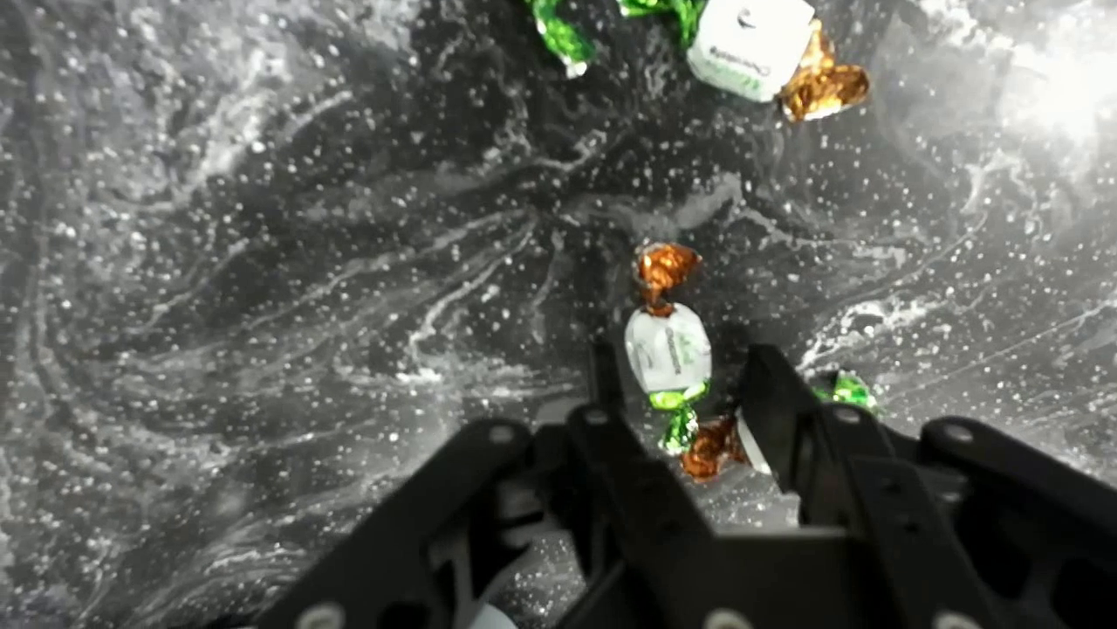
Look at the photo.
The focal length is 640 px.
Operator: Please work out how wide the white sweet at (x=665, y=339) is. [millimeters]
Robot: 21 mm or so.
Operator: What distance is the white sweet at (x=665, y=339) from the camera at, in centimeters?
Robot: Its depth is about 16.4 cm.
